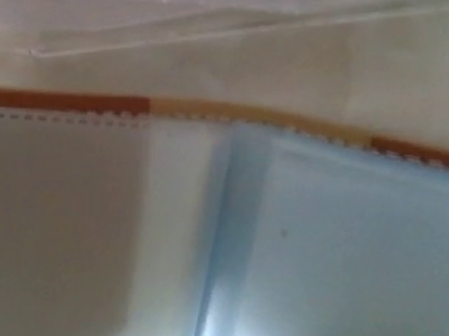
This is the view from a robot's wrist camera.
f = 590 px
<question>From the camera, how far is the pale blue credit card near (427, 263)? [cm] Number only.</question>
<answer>9.3</answer>
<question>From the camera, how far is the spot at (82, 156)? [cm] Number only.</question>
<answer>8.9</answer>
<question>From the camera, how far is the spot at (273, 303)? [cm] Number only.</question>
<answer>10.3</answer>
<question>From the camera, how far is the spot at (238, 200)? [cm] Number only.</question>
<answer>10.3</answer>
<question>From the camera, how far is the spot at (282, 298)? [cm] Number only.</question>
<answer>10.2</answer>
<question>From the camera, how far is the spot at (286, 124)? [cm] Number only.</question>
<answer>10.7</answer>
